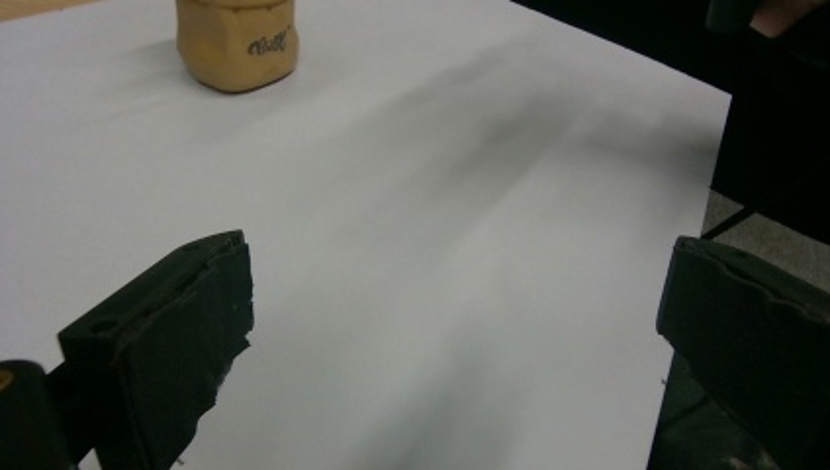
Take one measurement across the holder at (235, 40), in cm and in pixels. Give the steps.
Actual size ≈ 7.9 cm
Edge pixels: (179, 47), (296, 47)
Size in pixels = 296 − 179 = 117 px
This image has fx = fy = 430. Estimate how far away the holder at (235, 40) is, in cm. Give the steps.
Distance from the camera = focal length × actual size ÷ size in pixels = 430 × 7.9 ÷ 117 = 29.0 cm
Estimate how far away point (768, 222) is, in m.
1.25
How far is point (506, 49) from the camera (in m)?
0.43
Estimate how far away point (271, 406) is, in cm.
16.7
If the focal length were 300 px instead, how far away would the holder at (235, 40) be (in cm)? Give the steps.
Distance from the camera = focal length × actual size ÷ size in pixels = 300 × 7.9 ÷ 117 = 20.3 cm
